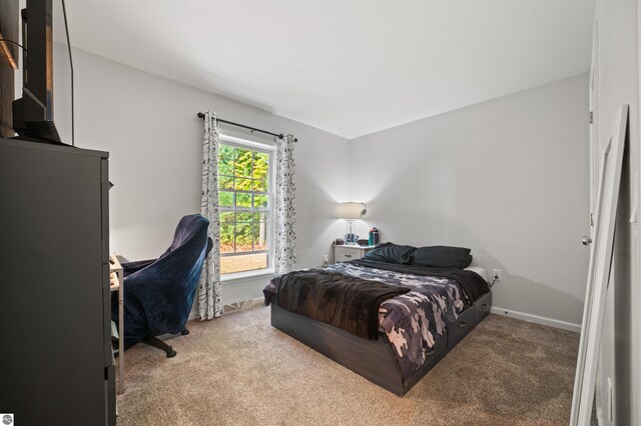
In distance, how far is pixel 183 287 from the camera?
7.59 feet

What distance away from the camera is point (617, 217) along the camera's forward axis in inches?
41.1

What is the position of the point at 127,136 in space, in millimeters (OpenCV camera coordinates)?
(-1910, -759, 2729)

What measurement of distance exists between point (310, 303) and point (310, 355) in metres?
0.41

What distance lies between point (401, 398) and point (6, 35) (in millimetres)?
2544

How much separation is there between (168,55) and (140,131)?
80cm

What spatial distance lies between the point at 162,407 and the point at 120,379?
394 millimetres

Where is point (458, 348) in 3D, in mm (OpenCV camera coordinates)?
(1193, 1175, 2385)

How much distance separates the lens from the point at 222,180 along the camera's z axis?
3.47m

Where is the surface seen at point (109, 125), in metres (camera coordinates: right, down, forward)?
(-2.01, -0.84, 2.62)

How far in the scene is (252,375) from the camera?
1977mm

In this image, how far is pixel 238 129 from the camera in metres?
3.49

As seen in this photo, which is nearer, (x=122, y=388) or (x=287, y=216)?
(x=122, y=388)

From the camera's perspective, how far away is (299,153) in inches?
166

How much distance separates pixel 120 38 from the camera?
90.9 inches

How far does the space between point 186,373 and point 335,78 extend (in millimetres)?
2971

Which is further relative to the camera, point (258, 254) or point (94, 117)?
point (258, 254)

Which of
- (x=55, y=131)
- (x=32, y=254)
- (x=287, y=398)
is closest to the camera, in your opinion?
(x=32, y=254)

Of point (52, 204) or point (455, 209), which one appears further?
point (455, 209)

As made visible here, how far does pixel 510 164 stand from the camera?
10.5 feet

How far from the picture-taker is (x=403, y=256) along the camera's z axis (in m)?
3.52

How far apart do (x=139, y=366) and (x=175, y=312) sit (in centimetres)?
42

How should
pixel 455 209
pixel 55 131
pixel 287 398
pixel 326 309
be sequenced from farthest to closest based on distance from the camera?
pixel 455 209
pixel 326 309
pixel 287 398
pixel 55 131
